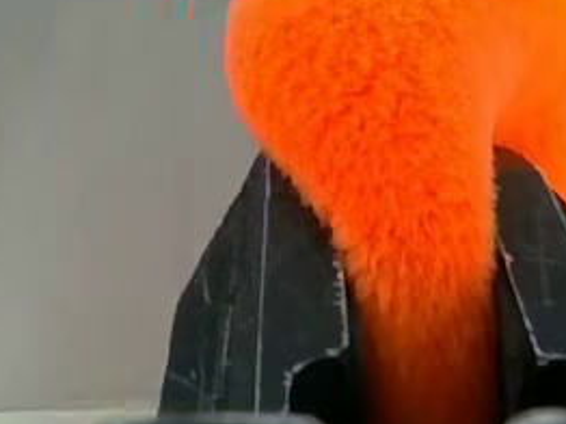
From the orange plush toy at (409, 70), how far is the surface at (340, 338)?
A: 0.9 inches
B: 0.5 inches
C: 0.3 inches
A: 0.9 inches
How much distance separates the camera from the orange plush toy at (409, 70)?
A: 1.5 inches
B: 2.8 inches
B: 2.8 inches
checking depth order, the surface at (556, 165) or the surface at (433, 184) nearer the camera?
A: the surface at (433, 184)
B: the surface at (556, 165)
A: the surface at (433, 184)
